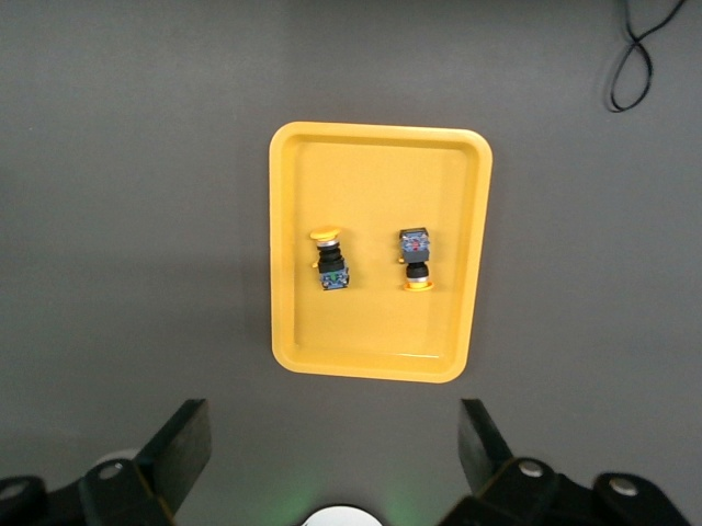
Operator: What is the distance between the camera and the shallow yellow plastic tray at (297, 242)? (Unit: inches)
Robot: 22.4 inches
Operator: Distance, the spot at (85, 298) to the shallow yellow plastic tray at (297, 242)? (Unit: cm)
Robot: 33.4 centimeters
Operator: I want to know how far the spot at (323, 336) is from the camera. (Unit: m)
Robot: 0.606 meters
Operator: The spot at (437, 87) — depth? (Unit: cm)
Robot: 50.5 centimeters
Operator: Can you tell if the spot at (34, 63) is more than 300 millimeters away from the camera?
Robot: yes
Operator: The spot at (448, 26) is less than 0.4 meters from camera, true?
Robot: no
